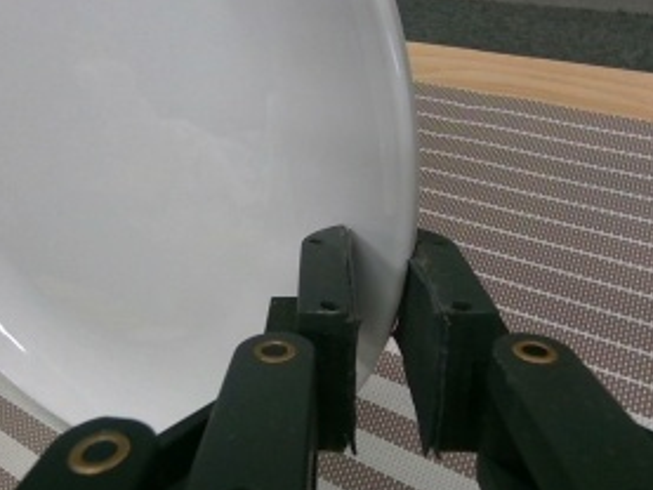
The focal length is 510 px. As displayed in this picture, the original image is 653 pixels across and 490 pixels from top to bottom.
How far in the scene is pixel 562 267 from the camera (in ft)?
0.73

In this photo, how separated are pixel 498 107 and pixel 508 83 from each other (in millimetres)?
21

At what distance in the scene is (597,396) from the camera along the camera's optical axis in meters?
0.06

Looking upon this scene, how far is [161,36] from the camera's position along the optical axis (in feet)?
0.35

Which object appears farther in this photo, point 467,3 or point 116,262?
point 467,3

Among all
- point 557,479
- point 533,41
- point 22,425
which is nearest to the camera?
point 557,479

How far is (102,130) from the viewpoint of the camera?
13.5 centimetres

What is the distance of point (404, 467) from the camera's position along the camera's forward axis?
0.19 meters

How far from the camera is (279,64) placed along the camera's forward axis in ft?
0.30

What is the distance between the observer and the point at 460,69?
30.4cm

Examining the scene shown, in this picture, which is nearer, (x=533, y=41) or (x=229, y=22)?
(x=229, y=22)

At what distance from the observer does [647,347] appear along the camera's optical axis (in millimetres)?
199

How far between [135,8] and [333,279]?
0.07m

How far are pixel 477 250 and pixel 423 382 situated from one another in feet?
0.54

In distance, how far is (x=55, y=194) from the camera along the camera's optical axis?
0.515 feet

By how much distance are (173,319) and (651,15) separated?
135.3cm

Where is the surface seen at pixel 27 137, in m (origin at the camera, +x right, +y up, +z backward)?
(-0.090, 0.032, -0.153)

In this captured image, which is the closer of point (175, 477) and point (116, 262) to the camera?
point (175, 477)

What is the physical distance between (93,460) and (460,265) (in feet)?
0.20

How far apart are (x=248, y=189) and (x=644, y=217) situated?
0.649 feet

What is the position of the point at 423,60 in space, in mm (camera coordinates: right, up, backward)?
(60, 115, -315)

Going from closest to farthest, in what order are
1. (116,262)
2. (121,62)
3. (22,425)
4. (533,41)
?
(121,62), (116,262), (22,425), (533,41)

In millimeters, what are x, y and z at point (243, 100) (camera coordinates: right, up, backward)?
(-16, 28, -100)
